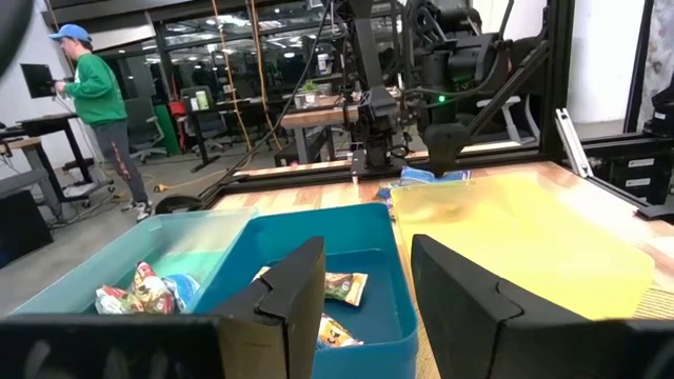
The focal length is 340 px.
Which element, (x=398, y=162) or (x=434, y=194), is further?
(x=398, y=162)

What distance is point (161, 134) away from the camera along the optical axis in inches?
179.98

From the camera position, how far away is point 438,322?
83 mm

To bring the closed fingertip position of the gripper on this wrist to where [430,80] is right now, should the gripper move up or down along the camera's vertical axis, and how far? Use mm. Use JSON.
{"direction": "up", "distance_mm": 195}

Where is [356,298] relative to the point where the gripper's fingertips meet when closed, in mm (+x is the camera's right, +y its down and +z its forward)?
(8, 93, 253)

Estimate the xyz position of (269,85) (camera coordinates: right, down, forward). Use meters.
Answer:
(-0.894, -1.356, 4.305)

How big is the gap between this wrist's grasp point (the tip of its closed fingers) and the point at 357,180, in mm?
654

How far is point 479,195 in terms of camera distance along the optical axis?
51.5 cm

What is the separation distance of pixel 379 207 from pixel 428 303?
14.70 inches

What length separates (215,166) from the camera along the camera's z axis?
13.065ft

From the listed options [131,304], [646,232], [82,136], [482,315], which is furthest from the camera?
[82,136]

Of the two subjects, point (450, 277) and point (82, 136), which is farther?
point (82, 136)

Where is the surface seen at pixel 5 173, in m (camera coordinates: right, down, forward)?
(-2.808, -0.167, 2.840)

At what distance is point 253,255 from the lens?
17.82 inches

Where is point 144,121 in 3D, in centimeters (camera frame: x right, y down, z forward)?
(-260.2, -95.3, 451.9)

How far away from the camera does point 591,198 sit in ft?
1.78

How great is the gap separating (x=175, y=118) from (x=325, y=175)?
421.4 centimetres

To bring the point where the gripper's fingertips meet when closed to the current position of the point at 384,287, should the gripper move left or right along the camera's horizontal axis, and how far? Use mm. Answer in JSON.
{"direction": "right", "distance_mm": 42}

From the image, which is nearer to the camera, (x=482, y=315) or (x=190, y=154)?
(x=482, y=315)

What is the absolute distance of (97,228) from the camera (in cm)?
303.8

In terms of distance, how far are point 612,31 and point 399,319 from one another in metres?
3.46

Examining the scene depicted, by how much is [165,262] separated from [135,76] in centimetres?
491.6

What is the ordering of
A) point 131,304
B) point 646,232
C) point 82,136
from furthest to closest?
point 82,136, point 646,232, point 131,304

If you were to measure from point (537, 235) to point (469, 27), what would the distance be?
323 mm

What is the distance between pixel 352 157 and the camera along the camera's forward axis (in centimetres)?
83.9

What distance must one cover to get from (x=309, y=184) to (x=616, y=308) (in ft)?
1.93

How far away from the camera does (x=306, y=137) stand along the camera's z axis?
211.9 centimetres
